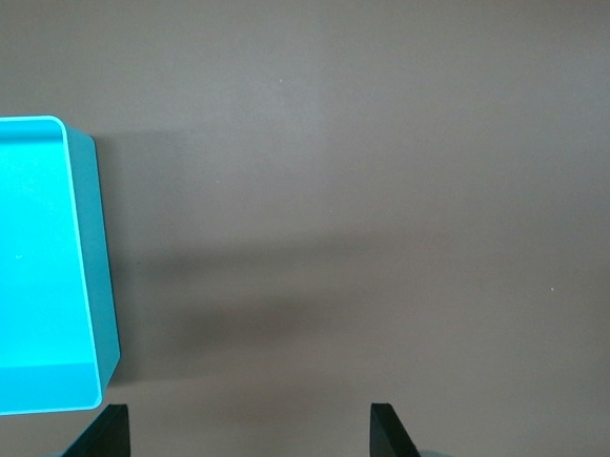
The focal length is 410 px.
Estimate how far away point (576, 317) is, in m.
0.594
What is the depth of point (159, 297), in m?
0.545
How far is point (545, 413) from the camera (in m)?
0.625
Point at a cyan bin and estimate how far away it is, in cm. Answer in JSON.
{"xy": [28, 341], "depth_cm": 54.5}
